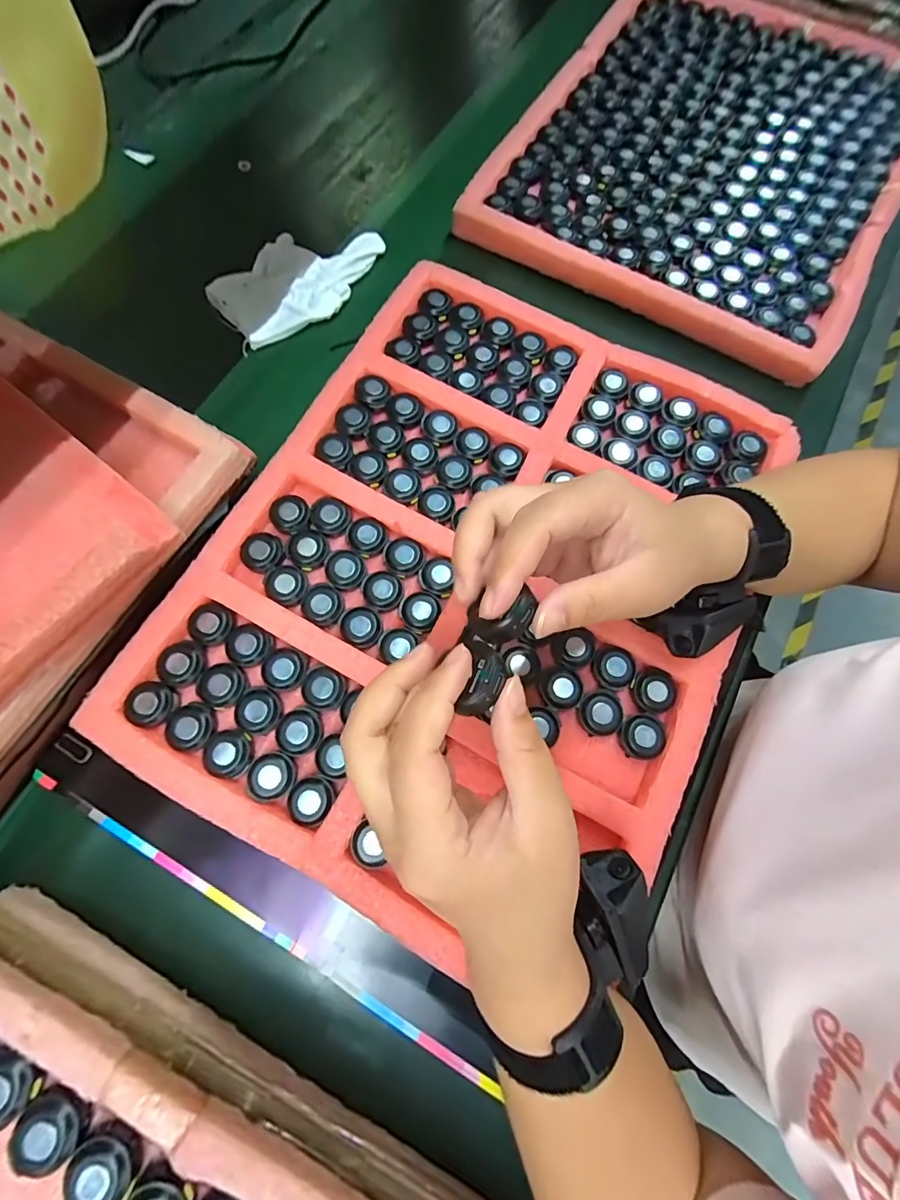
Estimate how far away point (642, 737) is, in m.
0.293
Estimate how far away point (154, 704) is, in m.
0.287
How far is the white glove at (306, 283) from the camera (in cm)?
43.9
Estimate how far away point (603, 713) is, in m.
0.299
